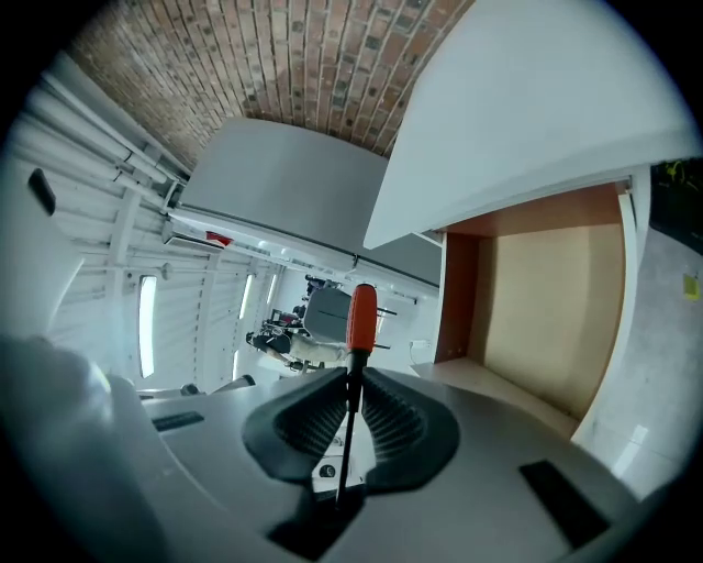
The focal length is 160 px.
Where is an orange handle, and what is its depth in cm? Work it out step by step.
Pixel: (361, 318)
Edges: (359, 350), (366, 283)
Size in pixels = √((366 - 359)² + (350 - 283)²) = 67 px
Real size ≈ 4.9 cm
Depth = focal length · real size / size in pixels = 160 · 4.9 / 67 = 11.7 cm
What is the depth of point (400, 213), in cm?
21.0
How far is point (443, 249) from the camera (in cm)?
30.7
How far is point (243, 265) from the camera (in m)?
4.436
